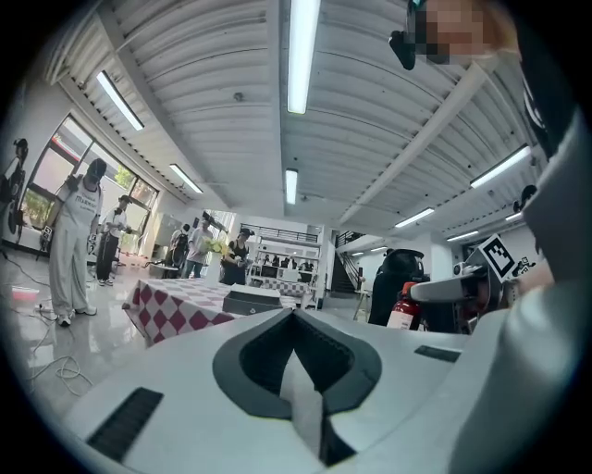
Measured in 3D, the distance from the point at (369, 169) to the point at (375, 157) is 0.31 m.
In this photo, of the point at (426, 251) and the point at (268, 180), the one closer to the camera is the point at (268, 180).
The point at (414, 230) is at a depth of 4.30 m.
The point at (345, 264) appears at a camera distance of 5.25 m.
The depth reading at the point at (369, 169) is 2.31 m.
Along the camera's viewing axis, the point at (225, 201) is 4.11 m out.
